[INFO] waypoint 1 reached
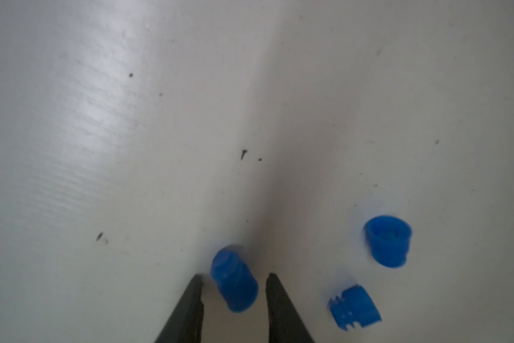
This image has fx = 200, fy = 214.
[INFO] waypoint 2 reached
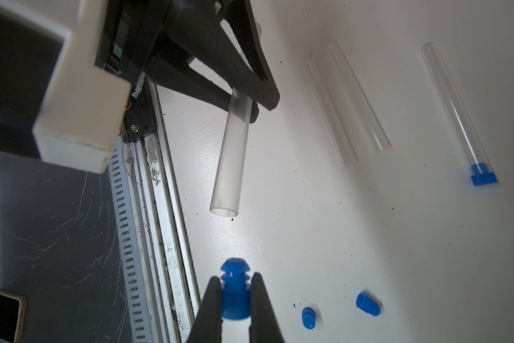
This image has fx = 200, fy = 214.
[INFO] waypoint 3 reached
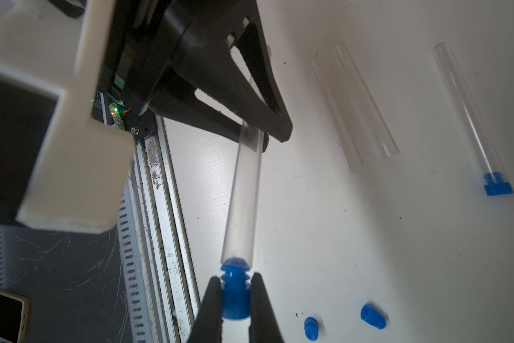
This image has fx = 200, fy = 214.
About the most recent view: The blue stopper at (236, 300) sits 0.08 meters from the camera.
